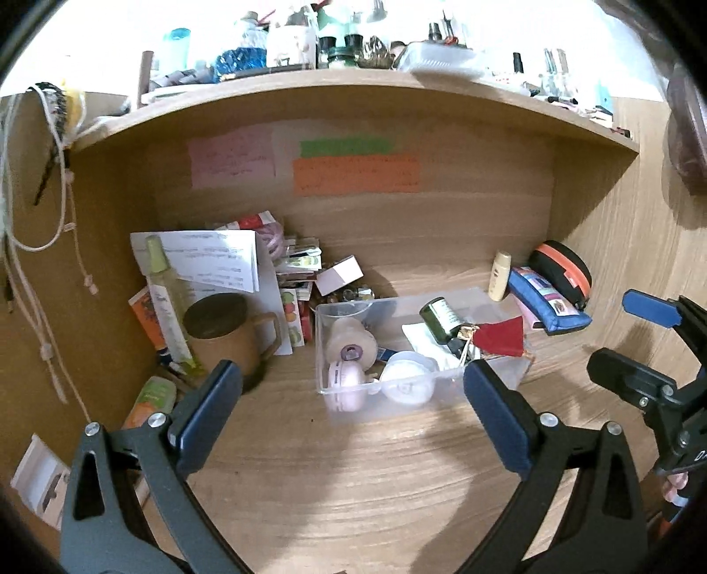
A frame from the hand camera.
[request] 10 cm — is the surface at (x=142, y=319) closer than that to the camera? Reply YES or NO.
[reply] NO
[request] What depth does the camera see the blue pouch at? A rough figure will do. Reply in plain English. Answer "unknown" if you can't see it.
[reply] Judging by eye, the blue pouch is 36 cm from the camera.
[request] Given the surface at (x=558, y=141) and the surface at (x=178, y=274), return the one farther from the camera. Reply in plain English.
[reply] Given the surface at (x=558, y=141) and the surface at (x=178, y=274), the farther one from the lens is the surface at (x=558, y=141).
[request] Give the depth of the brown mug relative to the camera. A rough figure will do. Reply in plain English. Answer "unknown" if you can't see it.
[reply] The brown mug lies at roughly 28 cm from the camera.
